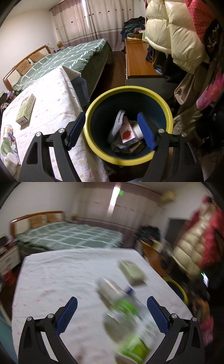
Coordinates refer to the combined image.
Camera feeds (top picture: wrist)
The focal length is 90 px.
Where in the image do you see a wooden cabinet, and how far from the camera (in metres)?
(138, 61), 0.693 metres

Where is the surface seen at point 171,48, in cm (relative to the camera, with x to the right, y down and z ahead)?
(20.5, -14.8, 21.3)

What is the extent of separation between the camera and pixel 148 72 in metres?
0.551

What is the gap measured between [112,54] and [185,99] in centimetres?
265.0

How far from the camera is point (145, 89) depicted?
0.867 ft

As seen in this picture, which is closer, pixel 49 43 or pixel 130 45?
pixel 130 45

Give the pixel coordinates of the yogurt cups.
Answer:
[7,145]

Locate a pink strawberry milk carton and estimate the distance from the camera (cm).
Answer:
(127, 133), 28.6 cm

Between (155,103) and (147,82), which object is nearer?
(155,103)

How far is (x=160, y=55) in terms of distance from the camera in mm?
451

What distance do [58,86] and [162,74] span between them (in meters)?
0.484

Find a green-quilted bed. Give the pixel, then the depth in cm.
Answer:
[63, 58], 126.2 cm

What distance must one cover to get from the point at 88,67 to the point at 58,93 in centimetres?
79.8

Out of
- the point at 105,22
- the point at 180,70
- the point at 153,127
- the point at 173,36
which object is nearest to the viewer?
the point at 153,127

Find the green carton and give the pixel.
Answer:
(26,109)

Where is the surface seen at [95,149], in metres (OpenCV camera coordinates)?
(-0.034, 0.127, 0.155)

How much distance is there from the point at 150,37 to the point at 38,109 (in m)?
0.527

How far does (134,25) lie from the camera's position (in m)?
1.555

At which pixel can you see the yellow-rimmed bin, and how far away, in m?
(161, 101), 0.222 m

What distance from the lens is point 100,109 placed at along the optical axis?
28.0cm

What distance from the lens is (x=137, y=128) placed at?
32.0cm

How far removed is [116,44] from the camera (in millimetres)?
2541

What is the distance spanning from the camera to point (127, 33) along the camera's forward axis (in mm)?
1668
